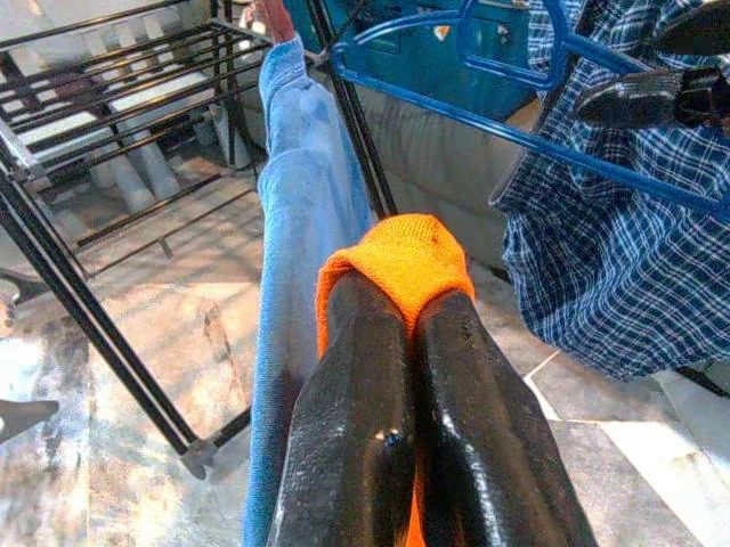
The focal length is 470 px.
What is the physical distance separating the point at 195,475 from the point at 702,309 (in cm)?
77.7

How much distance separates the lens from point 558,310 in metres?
0.545

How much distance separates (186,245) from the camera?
3.991ft

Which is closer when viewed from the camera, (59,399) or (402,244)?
(402,244)

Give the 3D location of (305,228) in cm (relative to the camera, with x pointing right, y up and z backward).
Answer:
(-2.4, 1.7, -17.7)

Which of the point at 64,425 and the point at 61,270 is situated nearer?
the point at 61,270

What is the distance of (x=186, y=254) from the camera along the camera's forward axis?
1.193m

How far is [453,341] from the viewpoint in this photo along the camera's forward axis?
68 mm

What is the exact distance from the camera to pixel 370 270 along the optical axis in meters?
0.081

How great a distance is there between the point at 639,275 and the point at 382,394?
1.463 feet

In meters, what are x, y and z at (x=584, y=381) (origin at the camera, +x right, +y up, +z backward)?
(0.433, -0.218, -0.917)

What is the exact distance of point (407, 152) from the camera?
996 millimetres

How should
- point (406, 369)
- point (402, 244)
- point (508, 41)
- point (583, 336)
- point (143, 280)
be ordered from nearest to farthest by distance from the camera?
point (406, 369) < point (402, 244) < point (583, 336) < point (508, 41) < point (143, 280)

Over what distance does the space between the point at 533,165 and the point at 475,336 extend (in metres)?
0.462

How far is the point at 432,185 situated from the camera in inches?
40.02

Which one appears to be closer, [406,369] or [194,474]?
[406,369]

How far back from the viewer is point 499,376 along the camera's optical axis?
64mm

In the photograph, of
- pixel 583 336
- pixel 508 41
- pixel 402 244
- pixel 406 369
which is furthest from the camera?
pixel 508 41

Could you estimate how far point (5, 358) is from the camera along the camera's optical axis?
1004mm

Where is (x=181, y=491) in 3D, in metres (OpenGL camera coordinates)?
(-0.325, -0.384, -0.800)

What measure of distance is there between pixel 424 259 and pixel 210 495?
85.6 cm

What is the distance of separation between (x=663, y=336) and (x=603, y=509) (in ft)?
1.531

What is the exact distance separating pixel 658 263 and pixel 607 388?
58.9 cm
